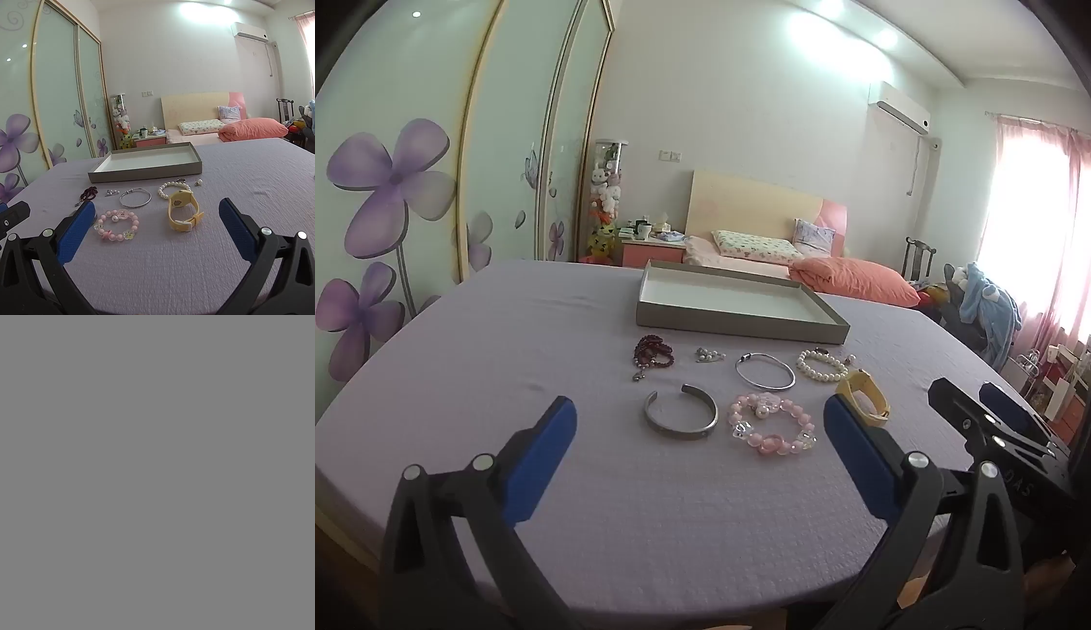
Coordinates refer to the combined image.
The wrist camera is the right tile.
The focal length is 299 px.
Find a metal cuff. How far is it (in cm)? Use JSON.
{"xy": [682, 411], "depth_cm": 26.4}
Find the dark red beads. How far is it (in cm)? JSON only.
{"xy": [653, 355], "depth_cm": 33.3}
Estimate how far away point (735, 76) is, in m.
1.88
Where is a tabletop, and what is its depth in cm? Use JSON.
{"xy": [509, 339], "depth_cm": 30.5}
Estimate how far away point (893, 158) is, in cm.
234.5
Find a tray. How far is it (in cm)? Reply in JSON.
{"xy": [650, 317], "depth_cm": 39.0}
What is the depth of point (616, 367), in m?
0.31
